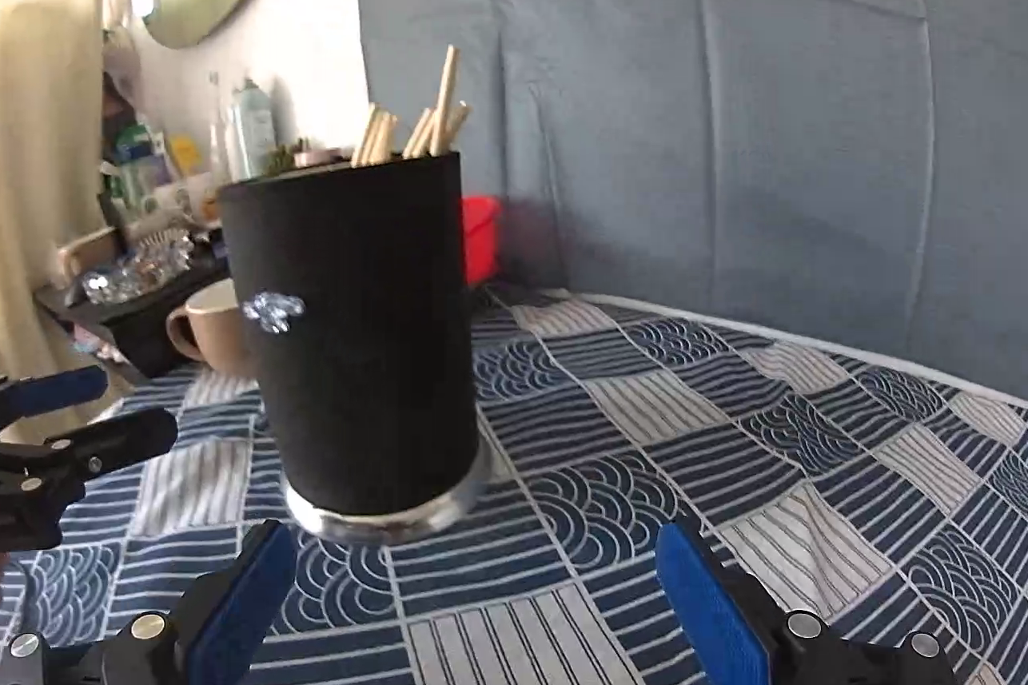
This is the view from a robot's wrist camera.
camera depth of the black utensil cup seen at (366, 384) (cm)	18.7
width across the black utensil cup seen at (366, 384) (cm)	9.2
